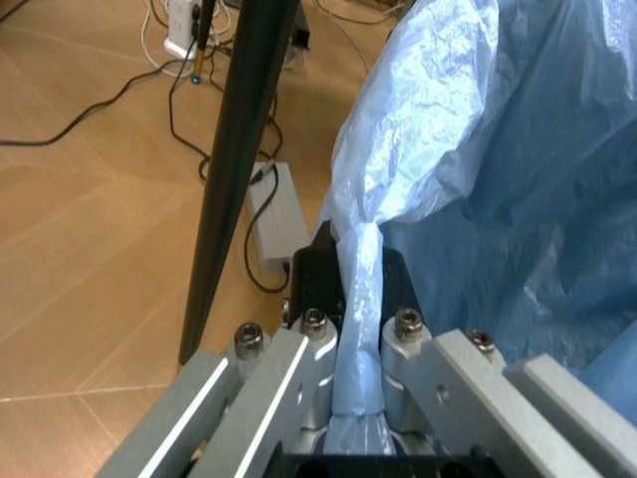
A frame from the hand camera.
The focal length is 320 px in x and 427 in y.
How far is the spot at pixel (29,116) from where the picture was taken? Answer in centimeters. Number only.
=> 75.9
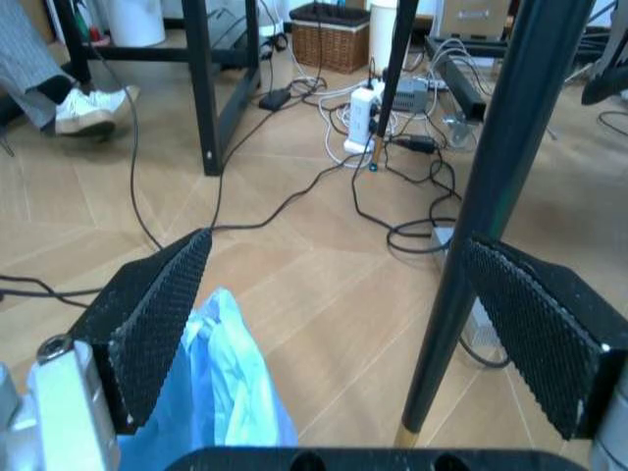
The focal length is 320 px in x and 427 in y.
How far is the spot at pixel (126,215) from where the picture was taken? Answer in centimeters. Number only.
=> 88.6
